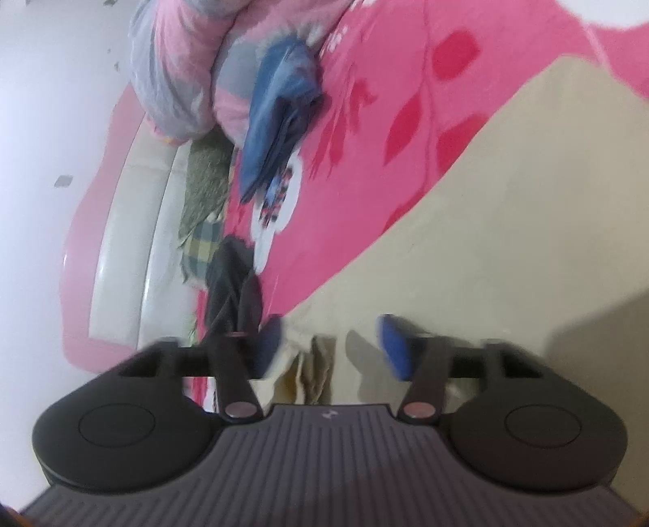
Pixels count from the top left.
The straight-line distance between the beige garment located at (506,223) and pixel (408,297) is 3 in.
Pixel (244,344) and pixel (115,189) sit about 45 in from each other.
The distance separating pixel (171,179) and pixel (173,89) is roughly 19 in.
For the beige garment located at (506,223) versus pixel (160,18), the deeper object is pixel (160,18).
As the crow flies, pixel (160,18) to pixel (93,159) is 30 in.
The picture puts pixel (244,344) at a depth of 4 in.
